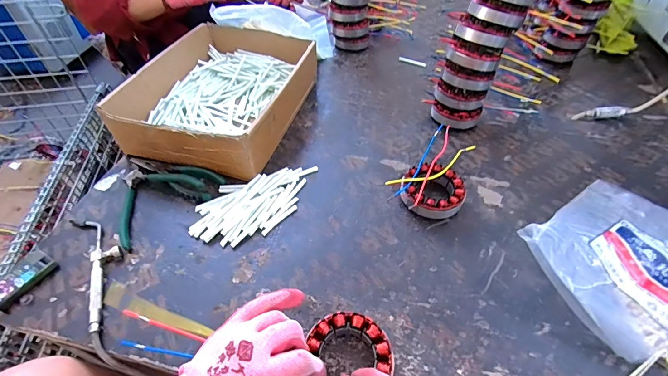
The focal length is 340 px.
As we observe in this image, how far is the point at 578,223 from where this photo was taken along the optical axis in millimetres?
412

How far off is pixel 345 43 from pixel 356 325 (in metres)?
0.655

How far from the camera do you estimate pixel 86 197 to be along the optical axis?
48.2 centimetres

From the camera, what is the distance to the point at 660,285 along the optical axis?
38.2 cm

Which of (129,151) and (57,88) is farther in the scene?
(57,88)

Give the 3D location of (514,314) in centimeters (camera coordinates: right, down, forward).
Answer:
(20.3, 14.3, 38.5)

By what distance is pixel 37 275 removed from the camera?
39.9 cm

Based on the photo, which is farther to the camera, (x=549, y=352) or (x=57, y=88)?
(x=57, y=88)

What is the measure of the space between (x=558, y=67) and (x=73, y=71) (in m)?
1.296

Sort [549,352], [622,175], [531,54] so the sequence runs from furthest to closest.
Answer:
1. [531,54]
2. [622,175]
3. [549,352]

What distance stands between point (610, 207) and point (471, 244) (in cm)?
21.1

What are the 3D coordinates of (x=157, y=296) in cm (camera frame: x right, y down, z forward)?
(-20.5, 12.6, 39.1)

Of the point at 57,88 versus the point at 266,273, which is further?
the point at 57,88

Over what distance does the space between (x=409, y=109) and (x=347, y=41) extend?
0.264 metres

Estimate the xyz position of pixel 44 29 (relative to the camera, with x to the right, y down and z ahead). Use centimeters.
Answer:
(-78.0, -42.6, 90.2)

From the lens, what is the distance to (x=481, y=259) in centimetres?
43.4

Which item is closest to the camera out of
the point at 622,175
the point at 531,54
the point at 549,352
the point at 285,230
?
the point at 549,352

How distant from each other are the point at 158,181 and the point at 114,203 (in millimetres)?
65

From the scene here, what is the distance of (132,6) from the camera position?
793 mm

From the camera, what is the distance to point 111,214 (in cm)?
46.8

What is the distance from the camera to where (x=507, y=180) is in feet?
1.720

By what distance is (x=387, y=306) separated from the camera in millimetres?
389

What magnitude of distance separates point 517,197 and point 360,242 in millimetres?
249
